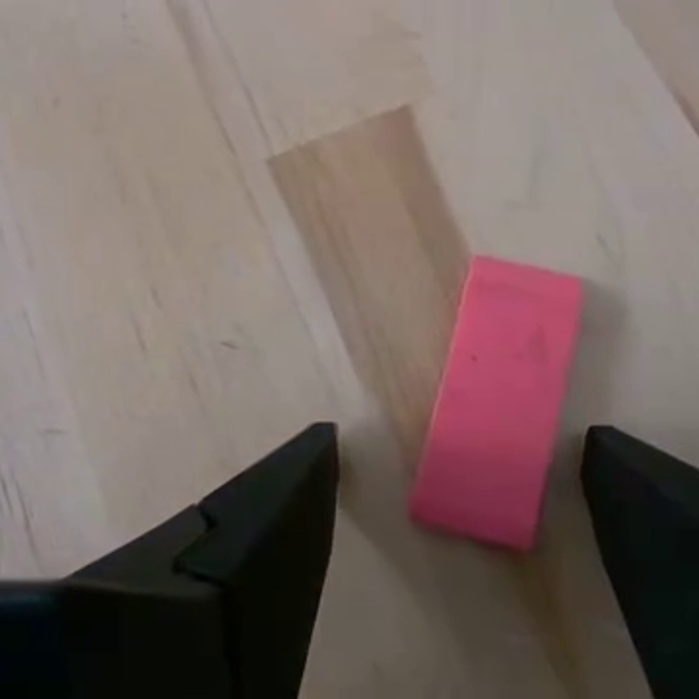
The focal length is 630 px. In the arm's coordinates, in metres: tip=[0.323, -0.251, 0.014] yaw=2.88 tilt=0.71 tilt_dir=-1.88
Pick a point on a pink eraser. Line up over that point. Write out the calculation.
Pink eraser: pixel (498, 400)
Going straight down, the gripper lands at: (462, 463)
Gap right in the picture ≈ 0.005 m
Gap up in the picture ≈ 0.010 m
Picture right, in the arm's axes = (cos(yaw), sin(yaw)) = (cos(2.88), sin(2.88)) = (-0.966, 0.259)
Picture up, in the arm's axes = (-sin(yaw), cos(yaw)) = (-0.259, -0.966)
Move = gap right × picture right + gap up × picture up = 0.005 × (-0.966, 0.259) + 0.010 × (-0.259, -0.966) = (-0.007, -0.008) m
New position = tip + move = (0.323, -0.251) + (-0.007, -0.008) = (0.316, -0.259) m
Distance to move = √((-0.007)² + (-0.008)²) = 0.011 m
Lined up already (within 0.02 m)? 0.011 < 0.02, so yes
